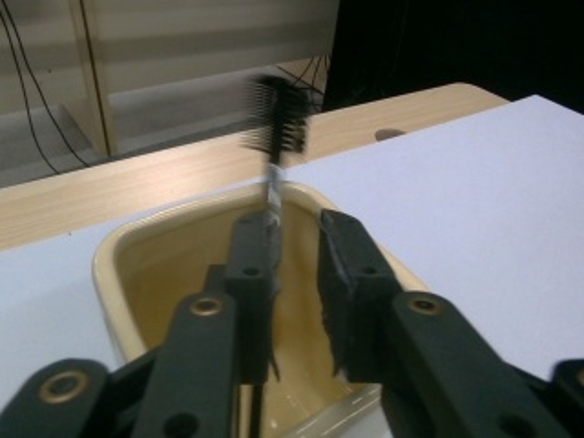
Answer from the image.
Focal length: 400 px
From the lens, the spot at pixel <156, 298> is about 13.6 centimetres away.
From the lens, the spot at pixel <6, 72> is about 103.3 centimetres away.
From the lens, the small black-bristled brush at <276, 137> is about 12.6 centimetres away.
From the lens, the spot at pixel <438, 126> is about 45.1 centimetres away.
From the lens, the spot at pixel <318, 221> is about 12.7 centimetres away.
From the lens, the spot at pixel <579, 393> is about 5.5 centimetres away.
